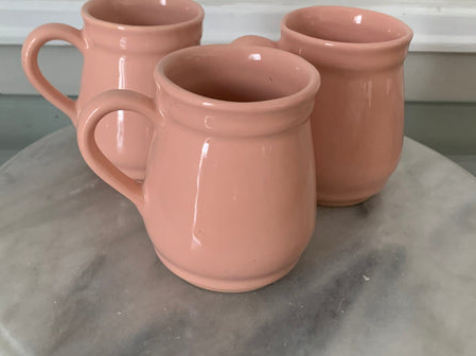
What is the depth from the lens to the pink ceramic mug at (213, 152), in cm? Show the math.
Opposite edges: (207, 45), (209, 291)
Physical span across the view ≈ 13.0 cm
Span in the image = sqrt((209 - 207)^2 + (291 - 45)^2) = 246 px
Focal length ≈ 580 px
Distance = focal length * physical span / span in the image = 580 * 13.0 / 246 = 30.7 cm
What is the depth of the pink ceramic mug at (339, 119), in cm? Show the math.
Opposite edges: (323, 6), (323, 205)
Physical span across the view ≈ 13.1 cm
Span in the image = 205 - 6 = 199 px
Distance = focal length * physical span / span in the image = 580 * 13.1 / 199 = 38.2 cm
